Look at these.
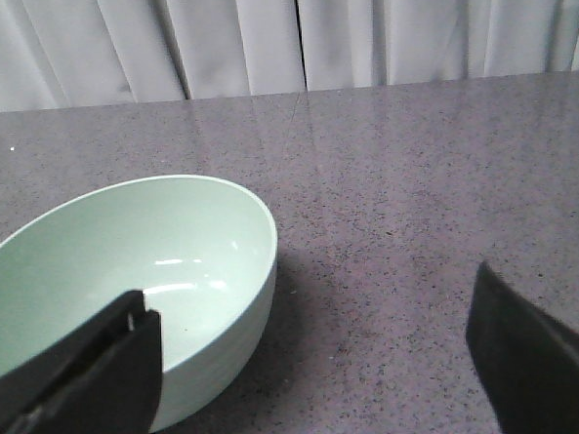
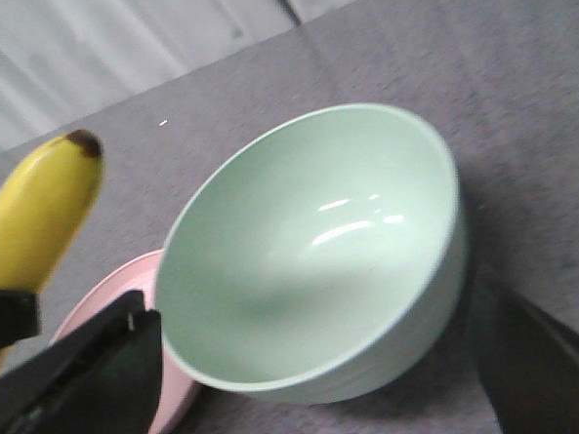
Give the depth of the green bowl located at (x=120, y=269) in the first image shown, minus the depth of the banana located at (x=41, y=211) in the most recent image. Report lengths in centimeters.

18.0 cm

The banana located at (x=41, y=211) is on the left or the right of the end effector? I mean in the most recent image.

Left

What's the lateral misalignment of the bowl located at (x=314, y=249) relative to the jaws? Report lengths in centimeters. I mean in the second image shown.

0.5 cm to the right

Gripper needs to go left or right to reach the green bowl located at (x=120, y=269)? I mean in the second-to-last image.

Left

